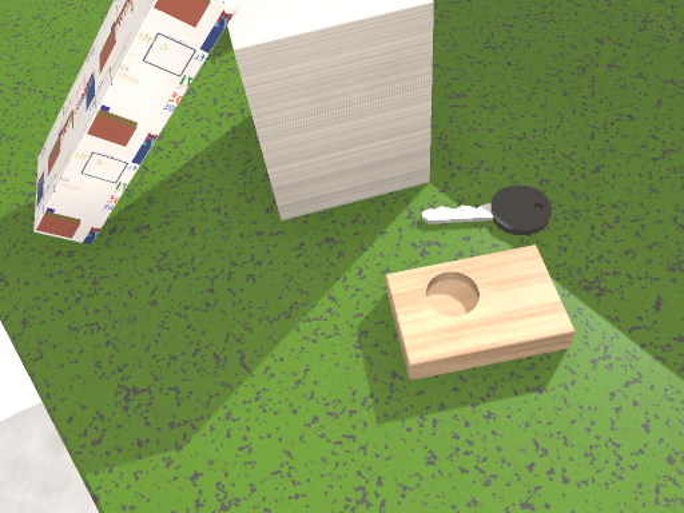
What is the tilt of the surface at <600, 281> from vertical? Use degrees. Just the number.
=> 90
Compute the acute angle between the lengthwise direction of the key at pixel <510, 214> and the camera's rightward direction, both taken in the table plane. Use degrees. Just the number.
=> 9
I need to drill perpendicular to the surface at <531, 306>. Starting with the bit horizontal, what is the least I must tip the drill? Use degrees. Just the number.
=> 90
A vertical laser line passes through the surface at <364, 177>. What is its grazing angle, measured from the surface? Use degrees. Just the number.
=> 0
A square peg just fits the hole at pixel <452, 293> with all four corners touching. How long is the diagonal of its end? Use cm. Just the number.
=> 2.1
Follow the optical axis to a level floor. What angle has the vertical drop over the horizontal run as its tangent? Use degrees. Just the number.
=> 54
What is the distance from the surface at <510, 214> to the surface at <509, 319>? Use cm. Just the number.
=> 6.2
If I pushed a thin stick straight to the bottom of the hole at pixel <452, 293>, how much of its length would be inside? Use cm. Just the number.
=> 0.6
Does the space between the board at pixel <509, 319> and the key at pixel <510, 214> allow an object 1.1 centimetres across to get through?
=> Yep
